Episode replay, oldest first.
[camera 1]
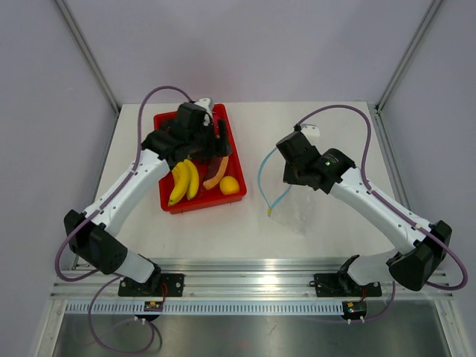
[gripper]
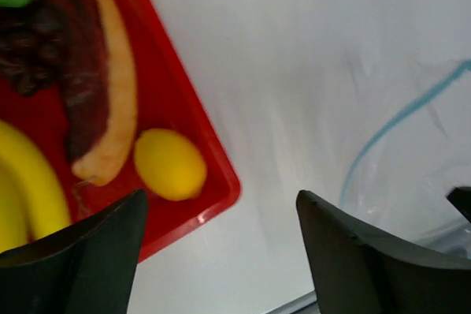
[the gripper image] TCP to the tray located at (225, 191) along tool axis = 10 centimeters
